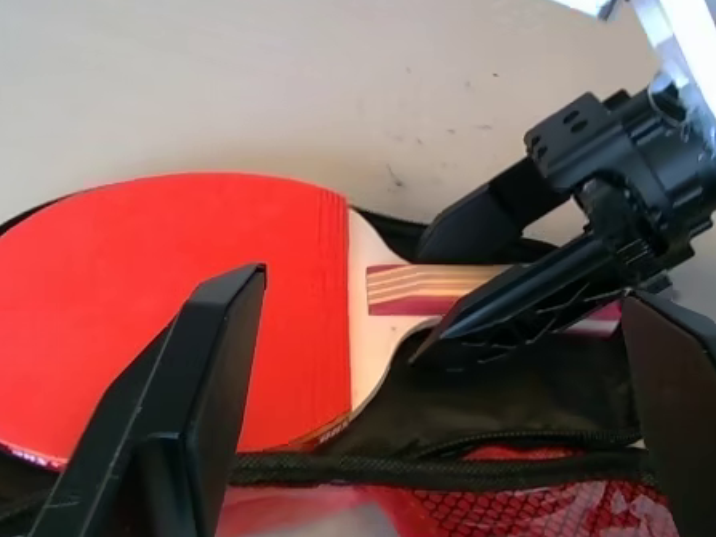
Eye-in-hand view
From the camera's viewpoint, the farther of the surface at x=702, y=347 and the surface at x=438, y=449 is the surface at x=438, y=449.
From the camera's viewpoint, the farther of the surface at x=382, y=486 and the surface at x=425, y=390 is the surface at x=425, y=390.
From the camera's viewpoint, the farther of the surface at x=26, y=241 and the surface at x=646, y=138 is the surface at x=26, y=241.
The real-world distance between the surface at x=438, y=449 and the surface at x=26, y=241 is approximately 18 cm.
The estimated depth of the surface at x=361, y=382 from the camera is 22 cm.
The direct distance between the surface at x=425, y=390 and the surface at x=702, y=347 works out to 15 cm.
